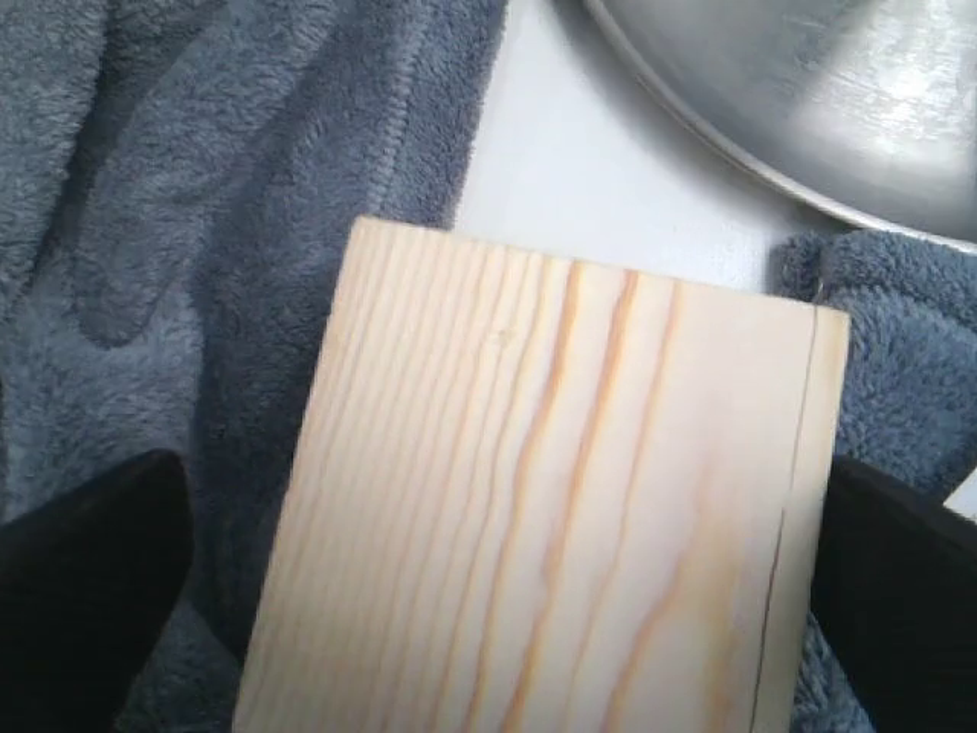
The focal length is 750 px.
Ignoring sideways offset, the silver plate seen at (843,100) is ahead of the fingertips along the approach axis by 0.111 meters.
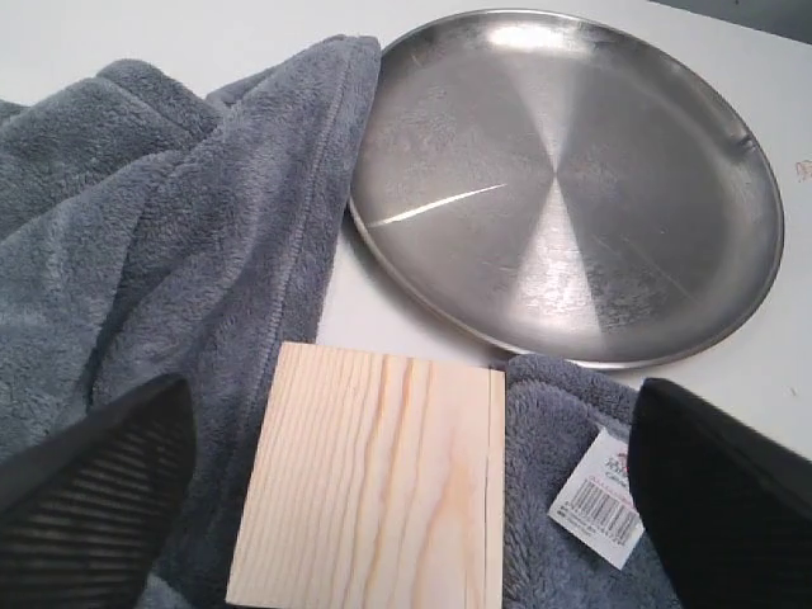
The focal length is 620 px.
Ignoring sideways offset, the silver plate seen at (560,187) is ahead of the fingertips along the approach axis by 0.272 meters.
